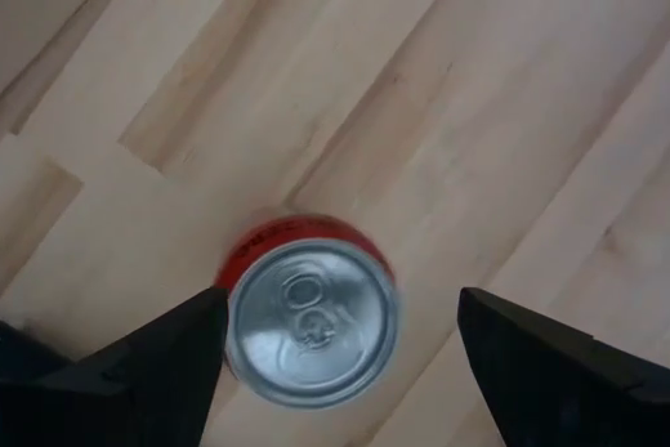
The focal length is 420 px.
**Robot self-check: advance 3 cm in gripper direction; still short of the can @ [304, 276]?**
no

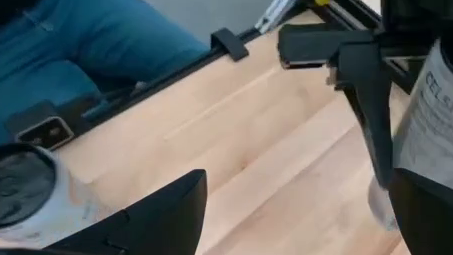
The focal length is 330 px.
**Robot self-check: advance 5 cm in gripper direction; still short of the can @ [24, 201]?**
yes

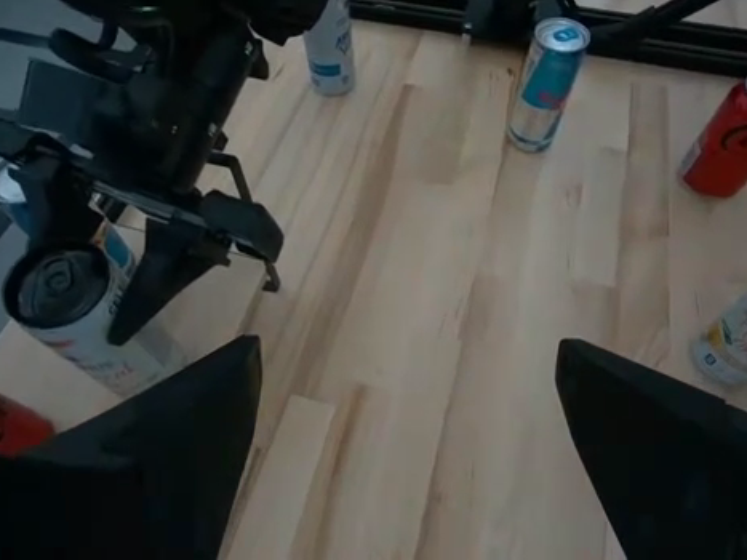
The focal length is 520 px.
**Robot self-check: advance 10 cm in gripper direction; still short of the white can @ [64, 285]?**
yes

